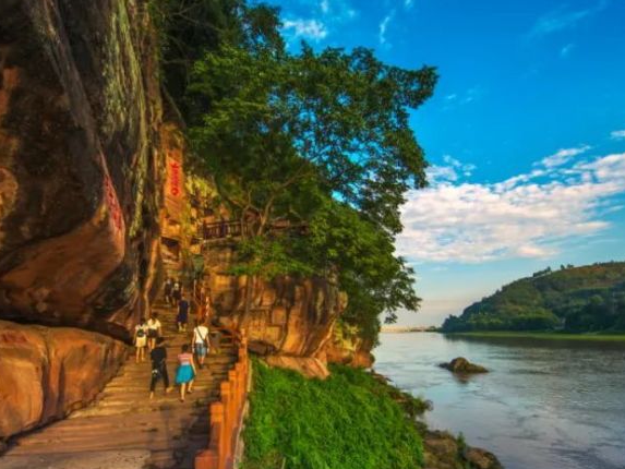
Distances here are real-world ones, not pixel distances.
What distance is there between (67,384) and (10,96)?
18.0 feet

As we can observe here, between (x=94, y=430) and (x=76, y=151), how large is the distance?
4.76m

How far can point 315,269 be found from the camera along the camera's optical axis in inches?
505

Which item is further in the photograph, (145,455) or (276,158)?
(276,158)

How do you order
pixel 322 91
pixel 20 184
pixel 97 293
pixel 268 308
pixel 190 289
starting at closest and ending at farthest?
pixel 20 184 → pixel 97 293 → pixel 322 91 → pixel 268 308 → pixel 190 289

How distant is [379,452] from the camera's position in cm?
912

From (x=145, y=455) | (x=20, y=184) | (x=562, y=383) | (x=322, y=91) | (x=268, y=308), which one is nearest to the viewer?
(x=20, y=184)

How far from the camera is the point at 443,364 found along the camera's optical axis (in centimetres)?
4343

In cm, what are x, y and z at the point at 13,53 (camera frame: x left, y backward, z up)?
(254, -321, 150)

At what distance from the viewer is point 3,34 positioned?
10.1ft

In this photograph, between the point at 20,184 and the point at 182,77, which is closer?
the point at 20,184

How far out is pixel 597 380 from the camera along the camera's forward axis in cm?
2931

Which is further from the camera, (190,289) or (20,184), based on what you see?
(190,289)

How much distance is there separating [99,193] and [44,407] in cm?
399

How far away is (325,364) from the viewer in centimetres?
1645

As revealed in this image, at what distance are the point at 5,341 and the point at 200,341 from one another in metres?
4.30

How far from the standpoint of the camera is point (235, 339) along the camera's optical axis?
1239 centimetres

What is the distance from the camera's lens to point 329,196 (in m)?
13.3

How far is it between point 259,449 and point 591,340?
66.7 metres

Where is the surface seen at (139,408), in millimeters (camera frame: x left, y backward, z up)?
(3453, -6964, -3442)

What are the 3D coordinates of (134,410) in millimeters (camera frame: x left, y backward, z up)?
(3499, -6869, -3445)

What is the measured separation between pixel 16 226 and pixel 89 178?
1.08 metres

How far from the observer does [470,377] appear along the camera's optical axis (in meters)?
33.6
